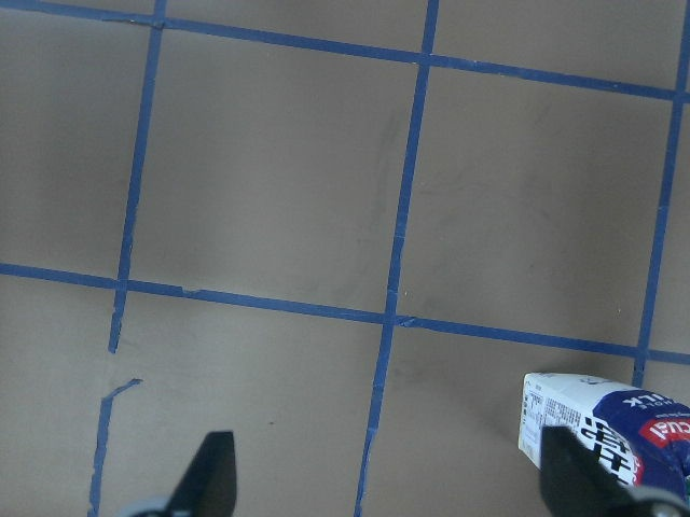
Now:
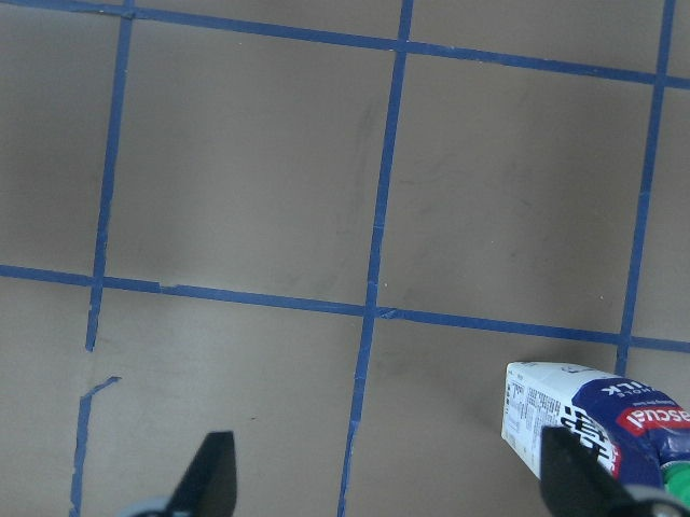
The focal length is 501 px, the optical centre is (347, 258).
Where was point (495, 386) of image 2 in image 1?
[512, 396]
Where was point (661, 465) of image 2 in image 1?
[685, 477]
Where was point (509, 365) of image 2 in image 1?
[526, 376]
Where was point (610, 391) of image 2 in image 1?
[632, 403]
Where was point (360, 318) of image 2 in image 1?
[379, 326]
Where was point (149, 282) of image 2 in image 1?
[172, 286]
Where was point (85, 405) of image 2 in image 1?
[106, 406]
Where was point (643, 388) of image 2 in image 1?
[664, 400]
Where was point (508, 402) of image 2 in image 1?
[525, 412]
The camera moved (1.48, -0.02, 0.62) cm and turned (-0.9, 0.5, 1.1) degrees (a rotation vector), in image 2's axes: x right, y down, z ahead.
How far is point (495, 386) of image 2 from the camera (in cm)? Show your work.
Match in image 1: (512, 396)
Lens distortion: small
Without the rotation = (512, 396) rotated by (0.9, -0.5, -1.1) degrees = (509, 384)
Shift in x = 509 - 495 = 14 px
Pixels from centre = 509 - 347 = 162 px
Depth = (focal length * move right - pixels from centre * move ahead) / shift = (501 * 1.48 - 162 * 0.62) / 14 = (741.48 - 100.44) / 14 = 641.04 / 14 = 45.8 cm
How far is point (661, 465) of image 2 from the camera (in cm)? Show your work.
Match in image 1: (685, 477)
Lens distortion: small
Without the rotation = (685, 477) rotated by (0.9, -0.5, -1.1) degrees = (680, 460)
Shift in x = 680 - 661 = 19 px
Pixels from centre = 680 - 347 = 333 px
Depth = (focal length * move right - pixels from centre * move ahead) / shift = (501 * 1.48 - 333 * 0.62) / 19 = (741.48 - 206.46) / 19 = 535.02 / 19 = 28.2 cm
